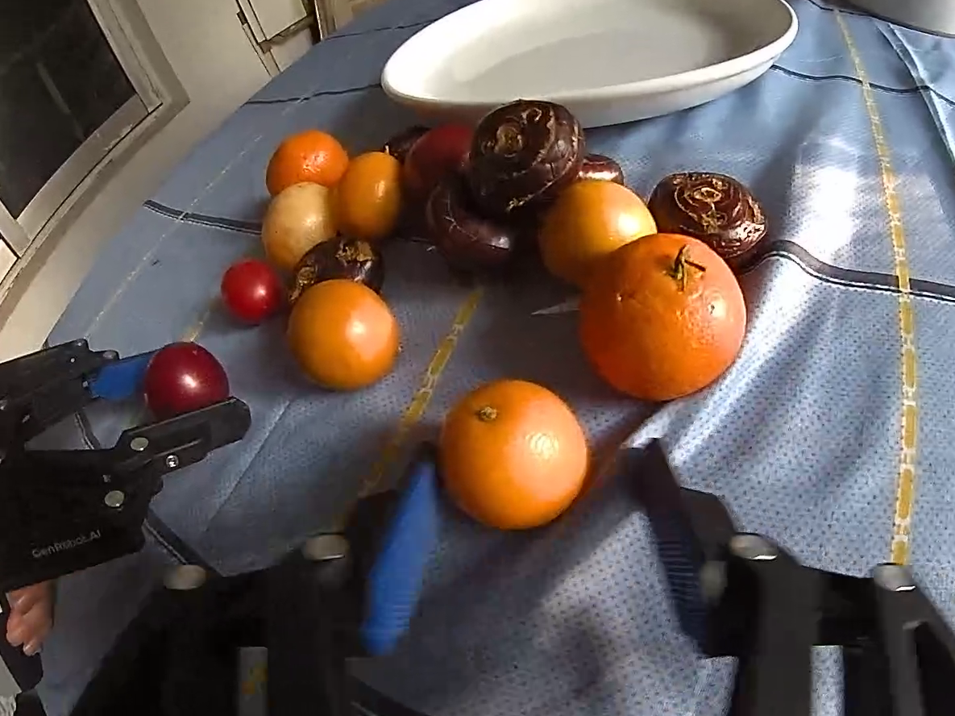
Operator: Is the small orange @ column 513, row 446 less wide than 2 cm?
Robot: No
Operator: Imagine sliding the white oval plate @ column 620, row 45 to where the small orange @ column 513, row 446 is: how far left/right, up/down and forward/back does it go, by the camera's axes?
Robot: Left by 5.9 cm, then down by 21.3 cm, then back by 18.4 cm
